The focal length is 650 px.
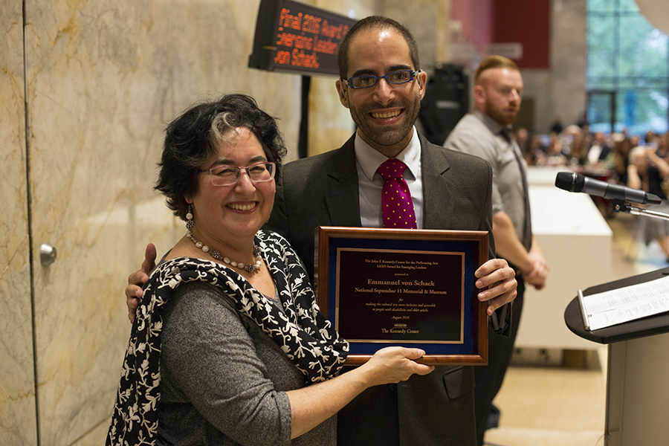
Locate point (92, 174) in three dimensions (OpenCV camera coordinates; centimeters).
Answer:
(-101, -20, 270)

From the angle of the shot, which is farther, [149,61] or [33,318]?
[149,61]

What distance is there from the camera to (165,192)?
61.9 inches

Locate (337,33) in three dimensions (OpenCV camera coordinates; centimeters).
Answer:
(2, -116, 395)

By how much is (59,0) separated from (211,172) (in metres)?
1.39

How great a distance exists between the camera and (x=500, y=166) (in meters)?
3.83

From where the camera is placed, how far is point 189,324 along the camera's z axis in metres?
1.36

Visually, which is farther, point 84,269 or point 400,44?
point 84,269

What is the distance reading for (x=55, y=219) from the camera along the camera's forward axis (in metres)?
2.45

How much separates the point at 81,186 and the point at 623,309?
2088 mm

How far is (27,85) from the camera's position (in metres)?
2.26

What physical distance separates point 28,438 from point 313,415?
143cm

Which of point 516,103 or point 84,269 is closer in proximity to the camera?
point 84,269

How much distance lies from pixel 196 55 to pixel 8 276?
1977 mm

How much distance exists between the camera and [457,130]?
12.9 feet

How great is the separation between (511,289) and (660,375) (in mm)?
871

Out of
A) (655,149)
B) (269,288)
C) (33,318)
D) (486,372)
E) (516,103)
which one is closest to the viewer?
(269,288)

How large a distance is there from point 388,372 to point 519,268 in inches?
93.8

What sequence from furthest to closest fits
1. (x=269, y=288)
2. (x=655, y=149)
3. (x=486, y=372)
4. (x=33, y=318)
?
(x=655, y=149), (x=486, y=372), (x=33, y=318), (x=269, y=288)

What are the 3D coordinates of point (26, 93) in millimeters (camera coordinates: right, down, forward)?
(-1073, -452, 2252)

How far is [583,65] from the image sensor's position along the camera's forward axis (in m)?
24.2

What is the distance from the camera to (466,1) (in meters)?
13.1

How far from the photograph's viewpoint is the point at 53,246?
2439 millimetres
